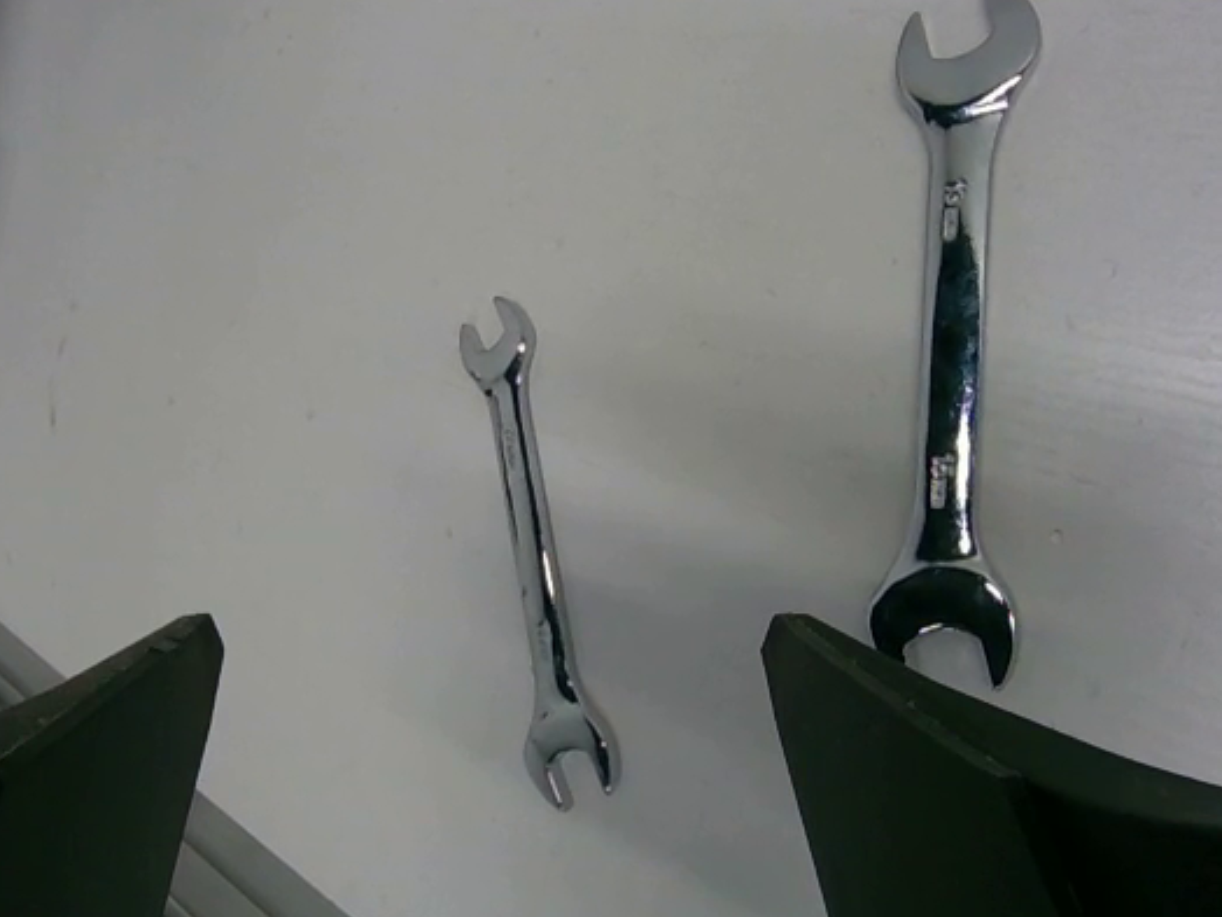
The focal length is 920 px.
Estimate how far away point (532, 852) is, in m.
0.28
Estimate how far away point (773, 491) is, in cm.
23.2
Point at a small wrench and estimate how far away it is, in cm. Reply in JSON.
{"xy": [542, 556], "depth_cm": 27.2}
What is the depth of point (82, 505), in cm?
42.5
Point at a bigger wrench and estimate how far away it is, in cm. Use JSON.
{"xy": [952, 351], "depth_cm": 20.6}
